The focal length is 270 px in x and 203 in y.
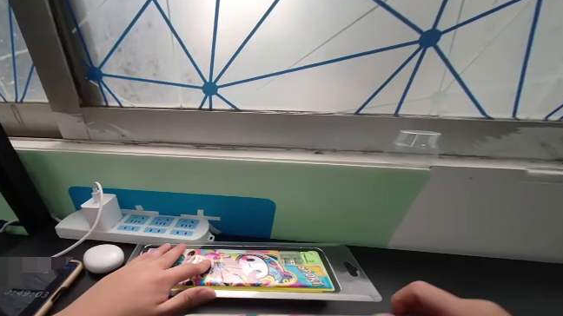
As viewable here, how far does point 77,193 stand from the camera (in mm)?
400

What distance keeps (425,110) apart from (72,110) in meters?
0.516

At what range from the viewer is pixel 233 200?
16.70 inches

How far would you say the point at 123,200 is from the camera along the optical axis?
406 mm

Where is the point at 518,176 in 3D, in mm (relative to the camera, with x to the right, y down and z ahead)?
(295, 40, 430)

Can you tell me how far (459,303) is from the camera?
21.4 centimetres

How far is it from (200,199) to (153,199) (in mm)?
81

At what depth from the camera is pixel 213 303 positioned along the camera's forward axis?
0.259m

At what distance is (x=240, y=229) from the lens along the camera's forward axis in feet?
1.438

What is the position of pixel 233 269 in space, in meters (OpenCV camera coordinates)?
(-0.054, 0.173, 0.294)

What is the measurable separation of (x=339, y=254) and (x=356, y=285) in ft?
0.201

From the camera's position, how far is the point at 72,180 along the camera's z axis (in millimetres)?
393

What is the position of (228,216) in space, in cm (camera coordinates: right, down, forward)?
(-8.4, 12.4, 43.0)

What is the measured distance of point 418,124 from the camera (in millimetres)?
459

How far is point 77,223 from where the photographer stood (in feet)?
1.162
